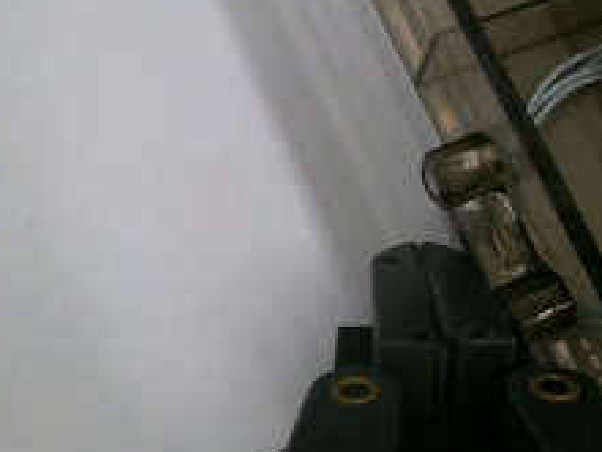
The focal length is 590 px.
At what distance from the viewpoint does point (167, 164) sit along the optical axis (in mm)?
117

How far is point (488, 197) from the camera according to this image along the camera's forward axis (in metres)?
0.085

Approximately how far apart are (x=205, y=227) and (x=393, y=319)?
50mm

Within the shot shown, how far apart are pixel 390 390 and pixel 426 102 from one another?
73mm

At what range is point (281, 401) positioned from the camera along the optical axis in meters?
0.105

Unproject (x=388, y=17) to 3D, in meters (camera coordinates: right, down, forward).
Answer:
(0.019, -0.044, 0.126)

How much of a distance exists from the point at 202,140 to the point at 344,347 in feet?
0.186

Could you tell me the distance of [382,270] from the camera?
0.087 meters

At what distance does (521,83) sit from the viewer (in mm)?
117

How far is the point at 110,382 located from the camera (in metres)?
0.106

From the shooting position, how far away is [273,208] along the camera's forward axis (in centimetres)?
11.5

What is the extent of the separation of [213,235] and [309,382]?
32 millimetres

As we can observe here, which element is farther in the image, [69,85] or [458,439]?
[69,85]

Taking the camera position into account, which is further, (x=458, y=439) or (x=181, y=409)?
(x=181, y=409)

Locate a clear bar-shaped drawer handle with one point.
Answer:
(494, 238)

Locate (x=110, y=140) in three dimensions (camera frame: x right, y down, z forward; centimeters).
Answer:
(-3.6, -1.6, 11.8)

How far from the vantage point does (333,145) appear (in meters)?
0.119
